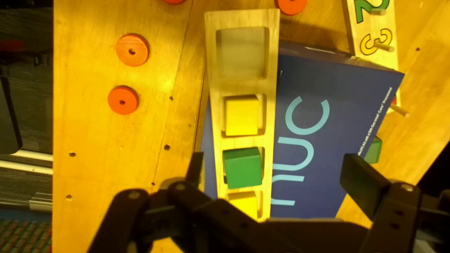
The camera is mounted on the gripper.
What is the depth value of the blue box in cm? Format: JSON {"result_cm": 26.4}
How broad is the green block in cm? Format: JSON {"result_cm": 3.4}
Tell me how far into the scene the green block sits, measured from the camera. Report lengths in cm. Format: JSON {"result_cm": 23.1}
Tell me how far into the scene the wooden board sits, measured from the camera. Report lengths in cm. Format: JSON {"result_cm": 23.0}
